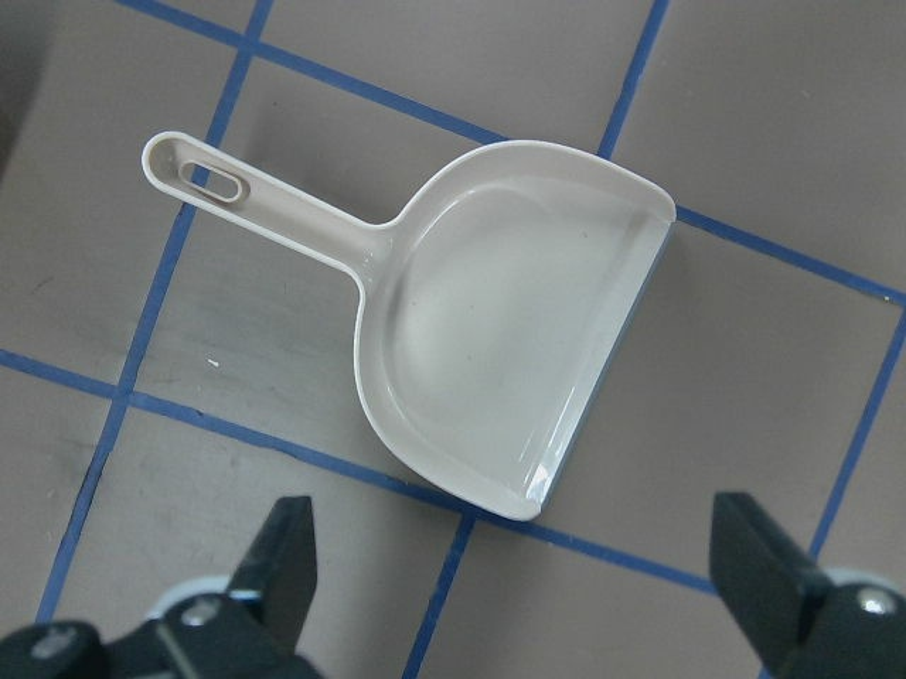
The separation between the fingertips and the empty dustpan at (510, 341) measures 280 millimetres.
